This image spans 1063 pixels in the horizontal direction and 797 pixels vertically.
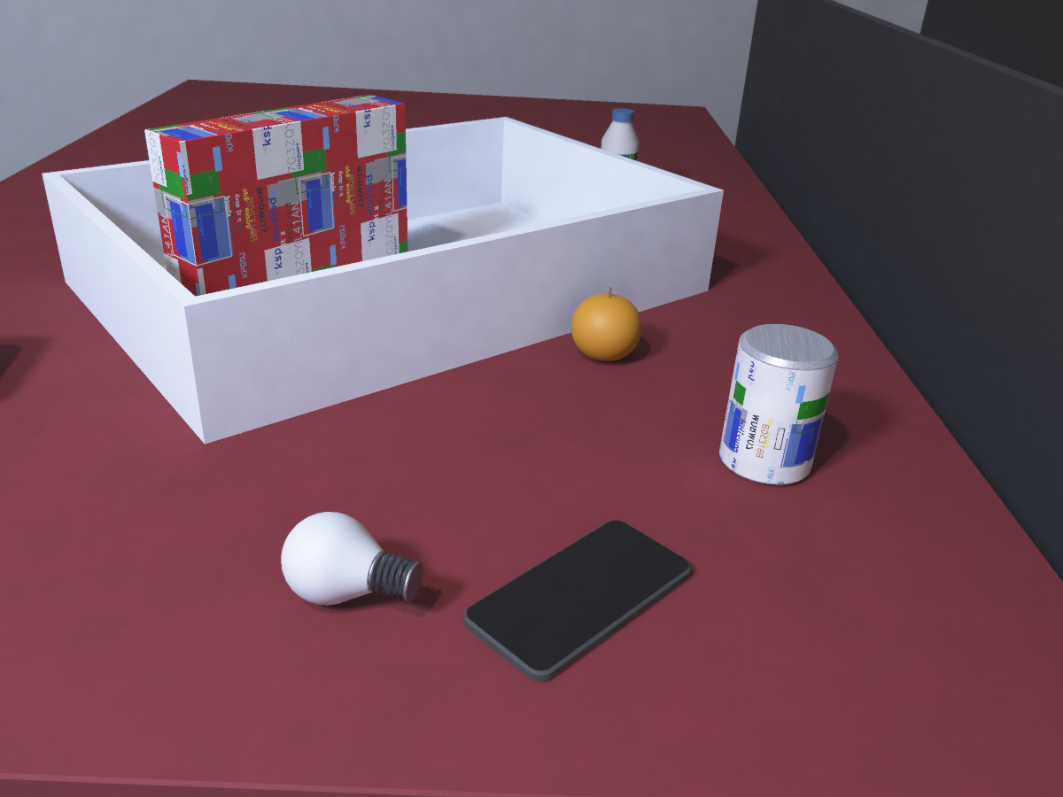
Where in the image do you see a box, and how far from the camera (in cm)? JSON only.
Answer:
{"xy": [280, 191], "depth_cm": 87.4}

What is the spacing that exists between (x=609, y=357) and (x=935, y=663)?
41.1cm

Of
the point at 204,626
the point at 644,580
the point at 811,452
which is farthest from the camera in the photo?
the point at 811,452

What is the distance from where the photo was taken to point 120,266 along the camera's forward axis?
0.786 meters

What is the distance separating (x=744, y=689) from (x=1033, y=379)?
480 mm

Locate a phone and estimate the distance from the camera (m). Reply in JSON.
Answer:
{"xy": [575, 599], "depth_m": 0.578}

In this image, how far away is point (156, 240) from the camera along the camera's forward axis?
1.025m

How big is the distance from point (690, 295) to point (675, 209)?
0.387 ft

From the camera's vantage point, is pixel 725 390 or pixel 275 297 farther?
pixel 725 390

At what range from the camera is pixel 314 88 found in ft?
6.459

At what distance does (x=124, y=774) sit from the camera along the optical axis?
46.0 centimetres

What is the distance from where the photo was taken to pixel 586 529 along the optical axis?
2.151 feet

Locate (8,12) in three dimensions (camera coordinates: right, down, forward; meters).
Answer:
(-1.858, -1.371, 3.225)

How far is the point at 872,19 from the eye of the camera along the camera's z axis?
1270 millimetres

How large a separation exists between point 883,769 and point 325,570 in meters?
0.330

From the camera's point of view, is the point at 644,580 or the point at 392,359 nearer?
the point at 644,580

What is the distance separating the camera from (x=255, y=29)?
364.3cm

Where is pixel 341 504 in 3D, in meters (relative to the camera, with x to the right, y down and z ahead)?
(-0.140, 0.078, 0.667)

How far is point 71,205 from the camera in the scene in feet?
2.852
